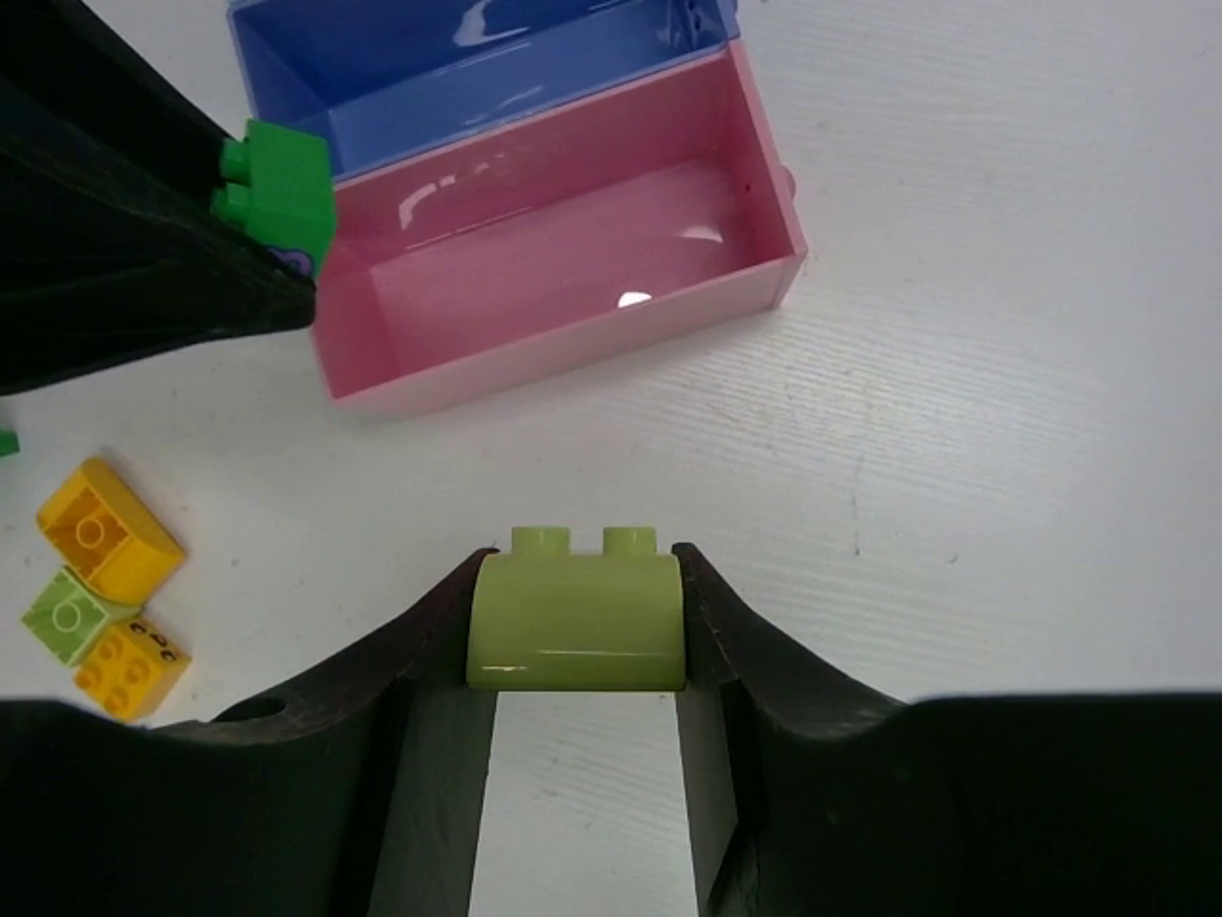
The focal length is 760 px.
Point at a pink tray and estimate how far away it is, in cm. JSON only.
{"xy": [621, 220], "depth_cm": 31.6}
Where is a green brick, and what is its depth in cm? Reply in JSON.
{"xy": [65, 616], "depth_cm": 32.4}
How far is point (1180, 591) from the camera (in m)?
0.290
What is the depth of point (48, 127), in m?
0.138
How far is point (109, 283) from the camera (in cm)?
16.4
